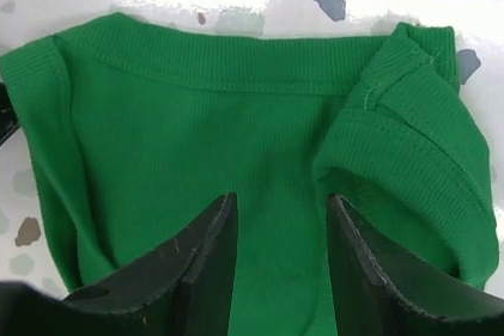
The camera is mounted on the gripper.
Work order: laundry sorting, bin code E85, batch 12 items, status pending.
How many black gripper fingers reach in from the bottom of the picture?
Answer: Two
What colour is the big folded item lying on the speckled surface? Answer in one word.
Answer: Green
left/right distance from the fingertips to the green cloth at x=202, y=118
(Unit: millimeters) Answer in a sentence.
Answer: The off-center distance of the green cloth at x=202, y=118 from the gripper centerline is 33 mm to the left.
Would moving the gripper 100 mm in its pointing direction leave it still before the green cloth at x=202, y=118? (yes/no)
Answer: No
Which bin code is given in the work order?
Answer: The bin code given is E85.
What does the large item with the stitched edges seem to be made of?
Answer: It seems to be made of ribbed, knitted fabric.
